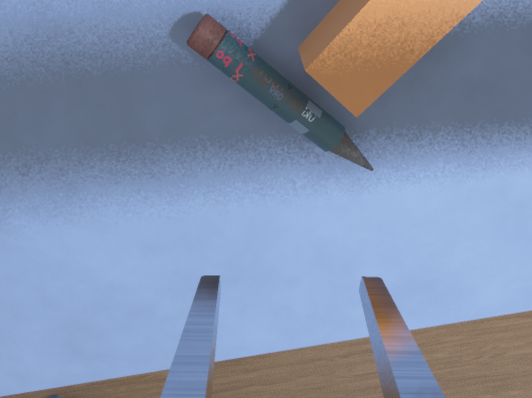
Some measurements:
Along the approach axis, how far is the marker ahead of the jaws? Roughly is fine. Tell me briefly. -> 11 centimeters ahead.
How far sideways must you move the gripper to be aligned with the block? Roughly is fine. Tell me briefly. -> Approximately 4 centimeters right.
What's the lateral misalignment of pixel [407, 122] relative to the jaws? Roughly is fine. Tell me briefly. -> Something like 8 centimeters right.
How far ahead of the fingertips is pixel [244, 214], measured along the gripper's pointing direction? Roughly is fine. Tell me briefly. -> Approximately 13 centimeters.
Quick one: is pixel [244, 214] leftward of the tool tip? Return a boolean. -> true
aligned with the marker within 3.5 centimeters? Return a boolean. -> true
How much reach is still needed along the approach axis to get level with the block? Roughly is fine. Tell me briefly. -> Around 9 centimeters to go.
